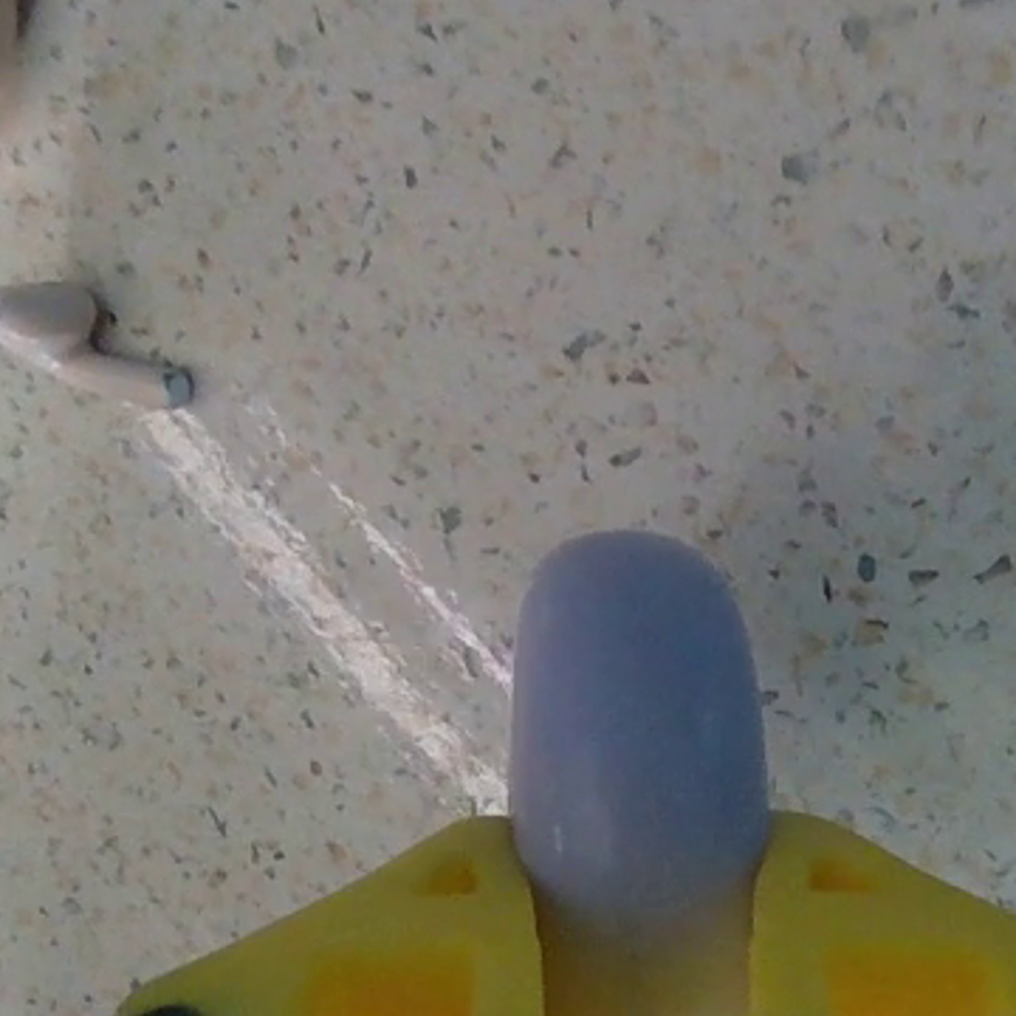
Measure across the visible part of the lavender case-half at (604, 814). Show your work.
Physical span ~ 2.0 cm
Edge pixels: (513, 821), (769, 803)
Apparent span = sqrt((769 - 513)**2 + (821 - 803)**2) = 257 px
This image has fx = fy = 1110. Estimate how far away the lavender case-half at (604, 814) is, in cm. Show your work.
Distance from the camera = focal length * physical span / apparent span = 1110 * 2.0 / 257 = 8.6 cm
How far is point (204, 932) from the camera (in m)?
0.183
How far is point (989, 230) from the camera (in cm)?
13.1
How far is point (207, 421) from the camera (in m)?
0.172
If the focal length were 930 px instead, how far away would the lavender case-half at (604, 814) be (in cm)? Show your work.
Distance from the camera = focal length * physical span / apparent span = 930 * 2.0 / 257 = 7.2 cm
